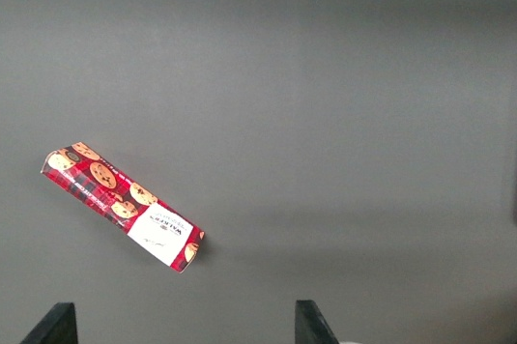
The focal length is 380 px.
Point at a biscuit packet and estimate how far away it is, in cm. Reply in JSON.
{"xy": [73, 167], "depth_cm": 48.3}
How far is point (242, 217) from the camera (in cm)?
55.9
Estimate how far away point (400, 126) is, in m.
0.533
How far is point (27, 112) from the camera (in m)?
0.534
